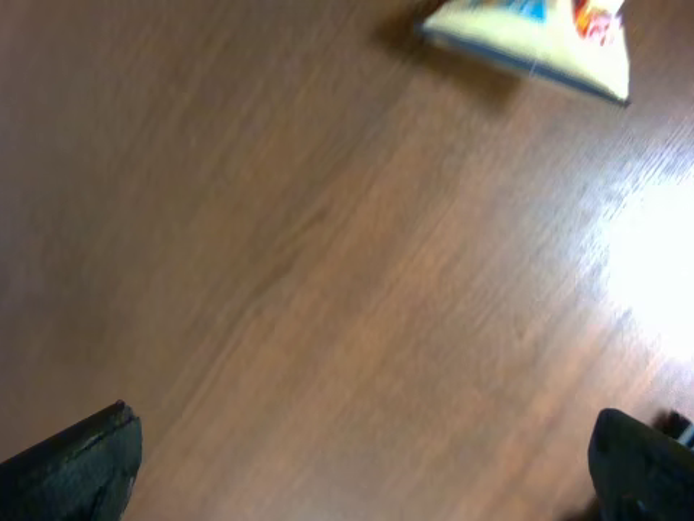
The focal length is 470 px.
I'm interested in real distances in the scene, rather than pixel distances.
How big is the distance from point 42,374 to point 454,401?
340 mm

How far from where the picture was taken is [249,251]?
371mm

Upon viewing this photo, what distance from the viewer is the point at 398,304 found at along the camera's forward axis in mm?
367

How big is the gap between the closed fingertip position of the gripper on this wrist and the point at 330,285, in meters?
0.275

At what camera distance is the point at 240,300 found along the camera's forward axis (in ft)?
1.232

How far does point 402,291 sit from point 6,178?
32.7cm

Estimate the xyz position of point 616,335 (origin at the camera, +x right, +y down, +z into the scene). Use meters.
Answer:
(0.211, 0.058, 0.358)

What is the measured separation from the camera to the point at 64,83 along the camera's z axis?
36.7 cm

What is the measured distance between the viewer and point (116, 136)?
1.208 ft

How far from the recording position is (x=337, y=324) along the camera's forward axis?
372mm

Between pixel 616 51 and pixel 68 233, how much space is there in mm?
412

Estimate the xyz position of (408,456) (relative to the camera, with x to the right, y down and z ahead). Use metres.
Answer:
(0.051, 0.160, 0.381)

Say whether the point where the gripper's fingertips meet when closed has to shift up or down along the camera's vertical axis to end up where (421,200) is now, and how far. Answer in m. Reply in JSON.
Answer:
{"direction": "up", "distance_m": 0.080}

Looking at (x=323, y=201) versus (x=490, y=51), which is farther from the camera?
(x=323, y=201)

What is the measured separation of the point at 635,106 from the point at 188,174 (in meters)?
0.342

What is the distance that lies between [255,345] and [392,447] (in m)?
0.139

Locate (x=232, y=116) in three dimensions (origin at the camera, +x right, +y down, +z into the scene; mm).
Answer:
(-87, -110, 360)

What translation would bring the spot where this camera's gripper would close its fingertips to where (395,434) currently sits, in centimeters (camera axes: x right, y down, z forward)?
(3.7, 10.7, 28.5)

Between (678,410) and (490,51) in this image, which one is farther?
(678,410)

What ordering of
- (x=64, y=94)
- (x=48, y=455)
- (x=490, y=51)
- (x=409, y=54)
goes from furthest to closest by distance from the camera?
(x=64, y=94)
(x=409, y=54)
(x=490, y=51)
(x=48, y=455)

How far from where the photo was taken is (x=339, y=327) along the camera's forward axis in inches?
14.67

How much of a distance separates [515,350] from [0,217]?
424 millimetres

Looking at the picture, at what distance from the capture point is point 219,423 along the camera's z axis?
389mm

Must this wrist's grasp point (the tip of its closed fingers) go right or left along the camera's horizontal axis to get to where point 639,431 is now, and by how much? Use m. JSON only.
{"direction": "right", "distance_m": 0.048}

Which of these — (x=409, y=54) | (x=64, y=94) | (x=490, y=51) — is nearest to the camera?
(x=490, y=51)

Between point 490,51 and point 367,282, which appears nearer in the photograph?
point 490,51

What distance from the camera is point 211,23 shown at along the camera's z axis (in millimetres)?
353
